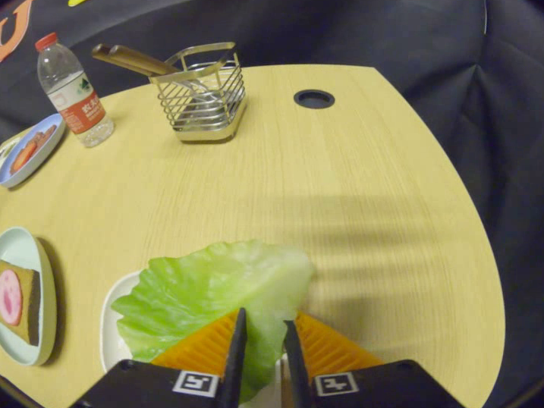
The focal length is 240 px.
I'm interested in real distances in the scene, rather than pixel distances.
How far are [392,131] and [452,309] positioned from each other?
0.807 feet

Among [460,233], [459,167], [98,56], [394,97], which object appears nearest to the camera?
[98,56]

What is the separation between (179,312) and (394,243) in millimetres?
171

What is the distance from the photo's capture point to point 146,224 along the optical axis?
207 millimetres

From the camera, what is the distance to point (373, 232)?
7.42 inches

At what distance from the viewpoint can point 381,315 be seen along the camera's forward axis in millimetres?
143

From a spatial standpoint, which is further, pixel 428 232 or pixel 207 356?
pixel 428 232

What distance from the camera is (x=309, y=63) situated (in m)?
0.513

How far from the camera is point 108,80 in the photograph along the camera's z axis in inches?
18.33

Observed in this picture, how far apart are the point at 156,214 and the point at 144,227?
0.059ft

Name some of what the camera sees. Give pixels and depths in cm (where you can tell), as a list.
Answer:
- green lettuce leaf (213, 293): 14.6 cm
- white tray (110, 331): 13.5 cm
- worktop (308, 179): 23.0 cm
- plate (20, 253)

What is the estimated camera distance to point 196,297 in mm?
143

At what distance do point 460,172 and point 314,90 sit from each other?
55.3cm

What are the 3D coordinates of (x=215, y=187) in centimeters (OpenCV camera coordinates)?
(-5.4, -1.8, 22.9)

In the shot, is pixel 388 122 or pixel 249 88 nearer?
pixel 388 122

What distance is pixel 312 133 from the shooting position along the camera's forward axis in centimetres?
27.4

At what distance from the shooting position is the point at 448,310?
13.5cm

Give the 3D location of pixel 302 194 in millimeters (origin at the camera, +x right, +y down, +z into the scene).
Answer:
(27, -10, 219)
